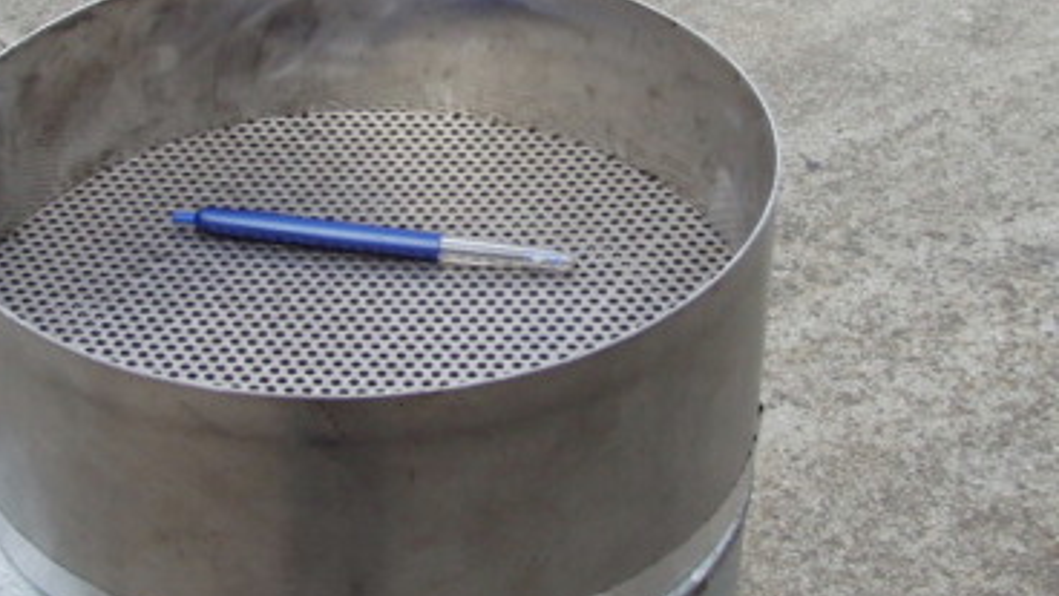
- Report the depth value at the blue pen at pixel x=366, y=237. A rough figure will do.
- 100 cm
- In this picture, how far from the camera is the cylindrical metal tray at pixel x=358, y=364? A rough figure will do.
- 95 cm
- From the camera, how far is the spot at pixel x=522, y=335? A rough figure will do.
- 96 cm
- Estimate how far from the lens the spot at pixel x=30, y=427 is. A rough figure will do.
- 91 cm
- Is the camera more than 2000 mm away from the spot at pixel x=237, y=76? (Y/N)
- N
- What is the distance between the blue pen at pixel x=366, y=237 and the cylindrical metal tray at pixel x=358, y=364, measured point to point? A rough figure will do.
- 7 cm
